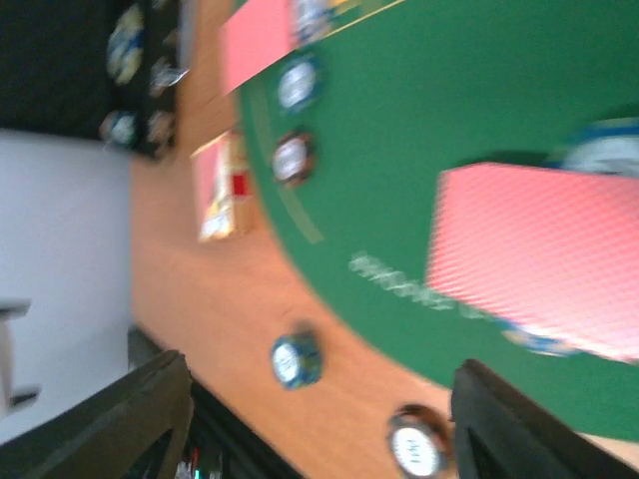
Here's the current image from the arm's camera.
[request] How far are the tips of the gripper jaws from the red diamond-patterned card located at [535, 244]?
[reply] I'd put it at 0.117 m.
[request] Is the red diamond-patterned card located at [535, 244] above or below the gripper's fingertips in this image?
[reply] In the image, the red diamond-patterned card located at [535, 244] is above the gripper's fingertips.
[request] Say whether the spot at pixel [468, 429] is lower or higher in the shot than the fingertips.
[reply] In the shot, the spot at pixel [468, 429] appears lower than the fingertips.
